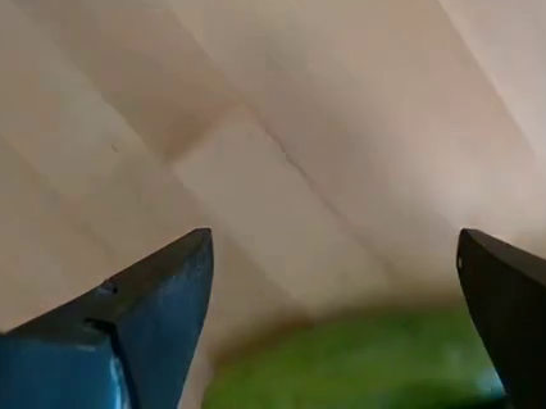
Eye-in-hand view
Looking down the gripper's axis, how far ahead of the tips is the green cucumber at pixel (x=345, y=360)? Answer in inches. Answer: 2.5 in
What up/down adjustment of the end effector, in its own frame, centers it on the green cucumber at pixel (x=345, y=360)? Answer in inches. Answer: down by 3.9 in
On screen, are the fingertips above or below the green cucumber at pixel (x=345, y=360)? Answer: above
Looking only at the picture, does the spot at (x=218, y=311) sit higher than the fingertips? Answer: no
